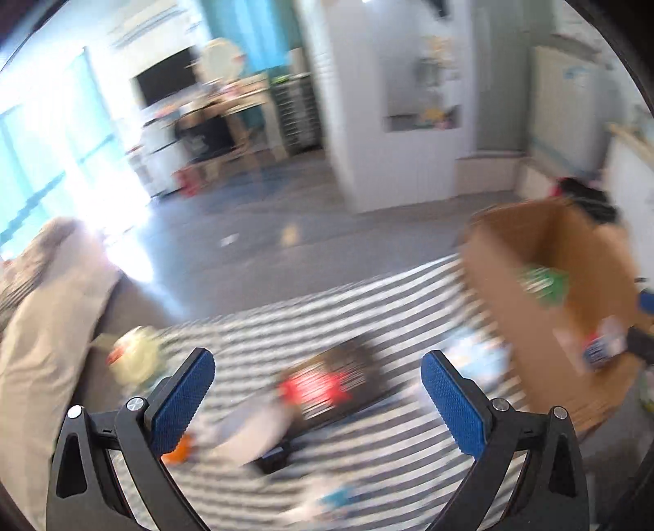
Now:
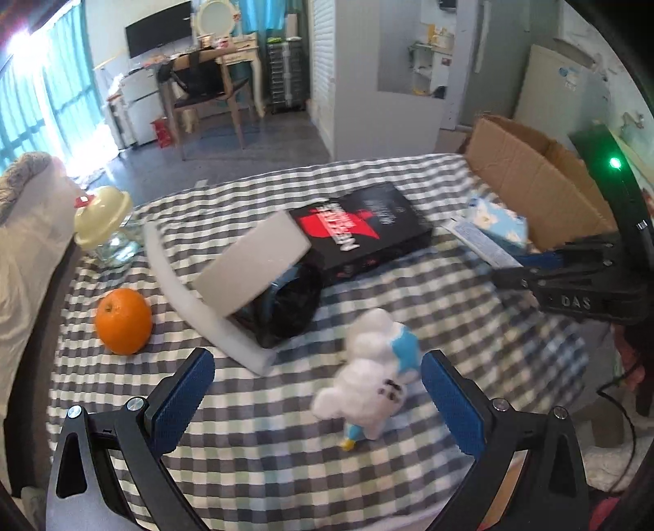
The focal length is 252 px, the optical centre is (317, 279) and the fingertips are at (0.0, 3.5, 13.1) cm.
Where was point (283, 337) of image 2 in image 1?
[269, 472]
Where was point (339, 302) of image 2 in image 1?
[307, 449]
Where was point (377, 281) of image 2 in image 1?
[338, 431]
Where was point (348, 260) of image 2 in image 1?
[315, 423]
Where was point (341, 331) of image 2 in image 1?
[306, 472]
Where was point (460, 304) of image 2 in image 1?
[402, 450]
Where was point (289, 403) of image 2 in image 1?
[271, 508]
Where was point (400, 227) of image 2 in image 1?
[365, 390]
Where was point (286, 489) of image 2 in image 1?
out of view
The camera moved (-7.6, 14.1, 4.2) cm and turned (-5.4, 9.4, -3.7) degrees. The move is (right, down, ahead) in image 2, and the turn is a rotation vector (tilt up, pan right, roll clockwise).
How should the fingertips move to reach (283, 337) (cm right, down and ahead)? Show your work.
Same point in image 1: (269, 472)
Lens distortion: too large to triangulate
Depth by eye ≈ 16.5 cm
Right of the camera = (x - centre x) · depth / focal length = (283 - 317) · 16.5 / 252 = -2.2 cm
Down from the camera = (y - centre y) · depth / focal length = (337 - 279) · 16.5 / 252 = 3.8 cm
Offset = (right, down, depth) - fingertips = (-2.2, 3.8, 16.5) - (0.0, 3.5, 13.1) = (-2.2, 0.3, 3.4) cm
If I closed now, would that point be between the fingertips? no
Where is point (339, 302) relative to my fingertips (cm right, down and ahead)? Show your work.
Same point in image 1: (307, 449)
Lens distortion: too large to triangulate
Depth by eye ≈ 19.5 cm
Right of the camera = (x - centre x) · depth / focal length = (339 - 317) · 19.5 / 252 = 1.7 cm
Down from the camera = (y - centre y) · depth / focal length = (302 - 279) · 19.5 / 252 = 1.8 cm
Offset = (right, down, depth) - fingertips = (1.7, 1.8, 19.5) - (0.0, 3.5, 13.1) = (1.7, -1.7, 6.4) cm
If I closed now, would that point be between the fingertips? no
